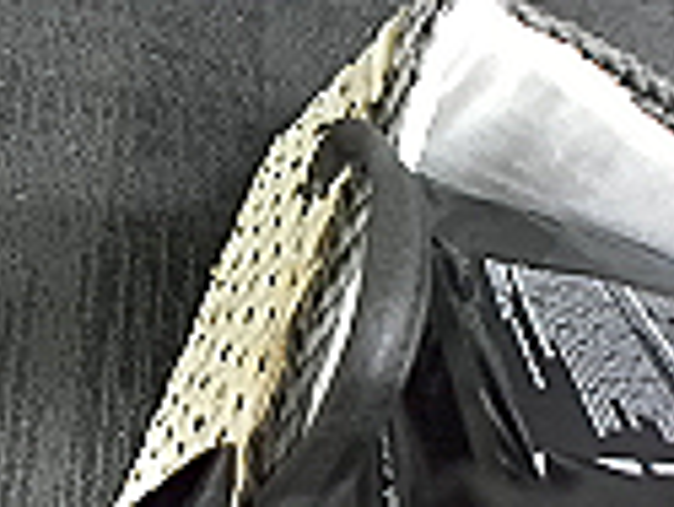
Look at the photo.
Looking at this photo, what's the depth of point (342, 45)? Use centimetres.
36.1 cm or so.
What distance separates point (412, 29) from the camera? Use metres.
It's 0.172 m away.
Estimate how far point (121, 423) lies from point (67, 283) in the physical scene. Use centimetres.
Roughly 8.5 cm.
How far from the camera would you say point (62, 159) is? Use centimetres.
26.8 cm, roughly.
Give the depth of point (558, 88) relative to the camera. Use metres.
About 0.203 m from the camera.
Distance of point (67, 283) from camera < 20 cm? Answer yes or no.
no
